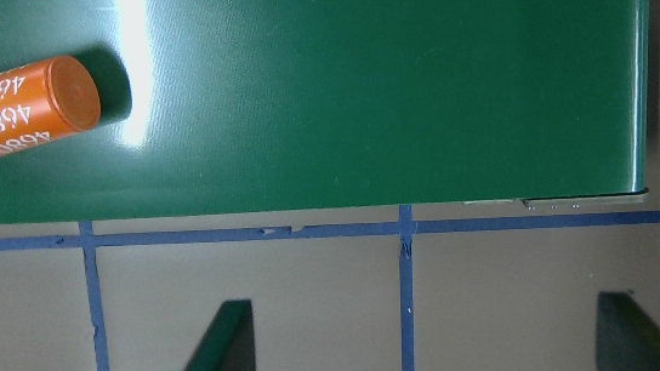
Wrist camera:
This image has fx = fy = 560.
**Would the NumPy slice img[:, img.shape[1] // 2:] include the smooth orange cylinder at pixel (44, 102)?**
no

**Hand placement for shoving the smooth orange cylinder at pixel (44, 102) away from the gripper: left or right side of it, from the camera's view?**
right

